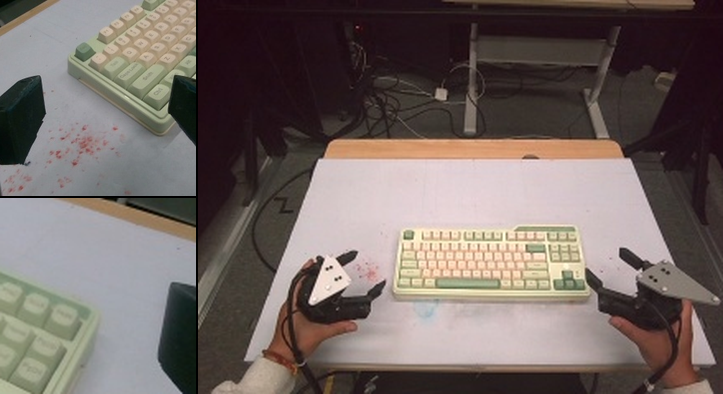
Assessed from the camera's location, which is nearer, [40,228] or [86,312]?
[86,312]

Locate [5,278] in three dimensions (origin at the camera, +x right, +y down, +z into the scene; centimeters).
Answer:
(-6.5, -1.3, 26.1)

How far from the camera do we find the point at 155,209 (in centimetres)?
174.2

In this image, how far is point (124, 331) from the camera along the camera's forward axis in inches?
11.85

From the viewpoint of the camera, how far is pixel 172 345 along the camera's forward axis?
99mm

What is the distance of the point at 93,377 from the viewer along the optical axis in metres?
0.254

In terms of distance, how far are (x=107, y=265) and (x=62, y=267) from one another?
46 mm

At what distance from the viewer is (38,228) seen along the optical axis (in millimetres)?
400

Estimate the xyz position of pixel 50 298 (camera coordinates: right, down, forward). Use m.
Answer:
(-0.033, 0.002, 0.259)

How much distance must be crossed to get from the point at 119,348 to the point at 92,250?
0.448ft

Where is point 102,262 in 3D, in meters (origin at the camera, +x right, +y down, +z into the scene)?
(0.003, -0.033, 0.376)

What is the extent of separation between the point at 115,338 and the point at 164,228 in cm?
26.3

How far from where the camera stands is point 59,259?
1.187ft

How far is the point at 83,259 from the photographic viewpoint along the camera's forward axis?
0.373 meters

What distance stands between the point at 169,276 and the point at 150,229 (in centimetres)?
9.3

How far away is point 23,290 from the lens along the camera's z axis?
0.785 ft

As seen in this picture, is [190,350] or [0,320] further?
[0,320]

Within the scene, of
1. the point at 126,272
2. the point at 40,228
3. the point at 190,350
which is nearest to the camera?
the point at 190,350

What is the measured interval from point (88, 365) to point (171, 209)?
155.9 centimetres

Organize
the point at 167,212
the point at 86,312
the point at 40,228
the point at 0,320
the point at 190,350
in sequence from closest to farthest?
the point at 190,350, the point at 0,320, the point at 86,312, the point at 40,228, the point at 167,212

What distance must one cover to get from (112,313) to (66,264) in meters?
0.074

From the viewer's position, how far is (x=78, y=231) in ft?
1.366
